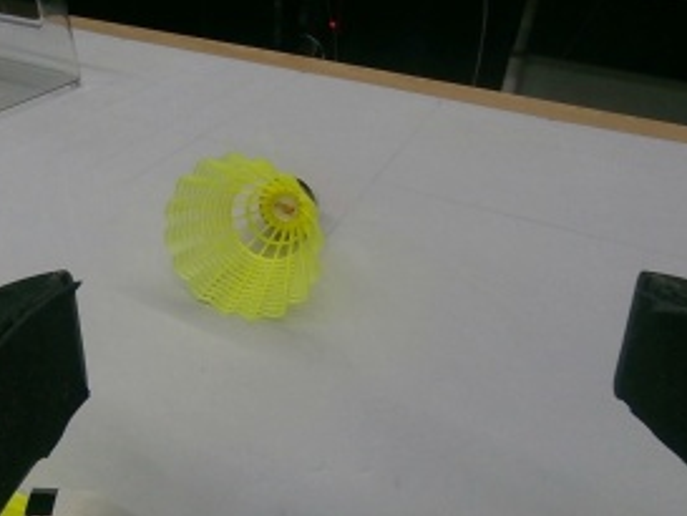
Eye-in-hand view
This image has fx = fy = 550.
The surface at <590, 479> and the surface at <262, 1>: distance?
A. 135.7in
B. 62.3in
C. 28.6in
B. 62.3in

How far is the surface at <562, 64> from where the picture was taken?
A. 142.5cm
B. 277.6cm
A. 142.5cm

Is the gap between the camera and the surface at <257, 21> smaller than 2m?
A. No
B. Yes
B. Yes

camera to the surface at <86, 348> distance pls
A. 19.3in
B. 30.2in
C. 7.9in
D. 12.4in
C. 7.9in

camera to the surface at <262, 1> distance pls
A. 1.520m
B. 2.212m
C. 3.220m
A. 1.520m

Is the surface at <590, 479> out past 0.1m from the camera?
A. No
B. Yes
B. Yes

